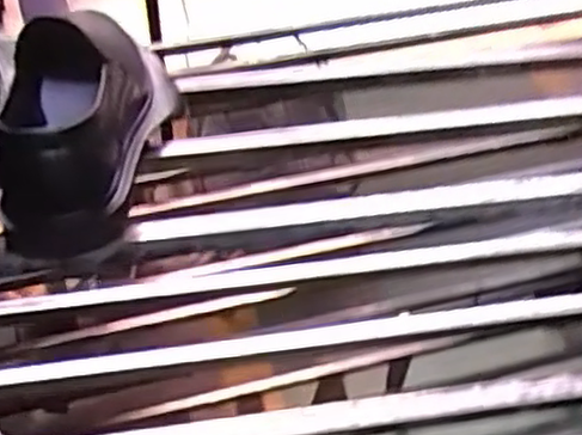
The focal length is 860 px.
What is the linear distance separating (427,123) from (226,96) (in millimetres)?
178

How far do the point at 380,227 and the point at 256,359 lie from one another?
0.25m

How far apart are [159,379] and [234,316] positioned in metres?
0.12

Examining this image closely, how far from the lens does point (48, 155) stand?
1.836 feet

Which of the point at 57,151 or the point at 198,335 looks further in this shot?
the point at 198,335

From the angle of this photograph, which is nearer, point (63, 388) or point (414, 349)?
point (63, 388)

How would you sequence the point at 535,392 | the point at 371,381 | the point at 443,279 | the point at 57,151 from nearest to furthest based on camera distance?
the point at 57,151
the point at 535,392
the point at 371,381
the point at 443,279

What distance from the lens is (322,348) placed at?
850mm

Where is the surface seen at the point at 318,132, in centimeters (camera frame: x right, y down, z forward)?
(2.3, -7.2, 73.0)

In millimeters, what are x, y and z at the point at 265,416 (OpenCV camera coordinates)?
(-25, 197, 851)

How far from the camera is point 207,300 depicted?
0.89m

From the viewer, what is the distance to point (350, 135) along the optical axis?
73.3cm

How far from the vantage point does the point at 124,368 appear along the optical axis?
0.82m

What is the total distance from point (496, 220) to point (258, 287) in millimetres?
337

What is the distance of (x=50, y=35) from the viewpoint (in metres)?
0.64

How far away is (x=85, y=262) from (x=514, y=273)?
587 mm

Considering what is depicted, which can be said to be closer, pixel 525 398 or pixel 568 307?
pixel 525 398

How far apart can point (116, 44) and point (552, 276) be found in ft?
1.92

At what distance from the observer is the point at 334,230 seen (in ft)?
2.04

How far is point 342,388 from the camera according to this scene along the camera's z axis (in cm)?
87.3

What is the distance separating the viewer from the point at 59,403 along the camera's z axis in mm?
807

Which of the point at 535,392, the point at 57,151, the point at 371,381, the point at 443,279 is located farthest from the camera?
the point at 443,279

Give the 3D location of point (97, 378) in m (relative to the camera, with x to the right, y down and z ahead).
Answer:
(-0.183, 0.152, 0.810)
